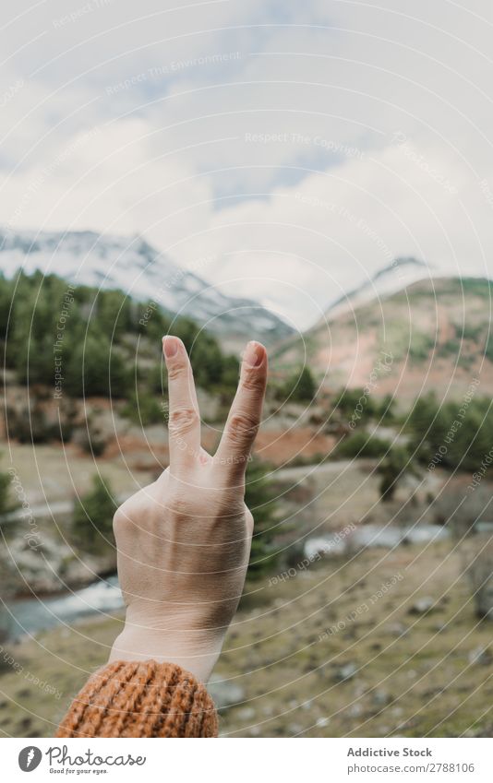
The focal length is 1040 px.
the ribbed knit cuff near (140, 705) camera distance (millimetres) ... 599
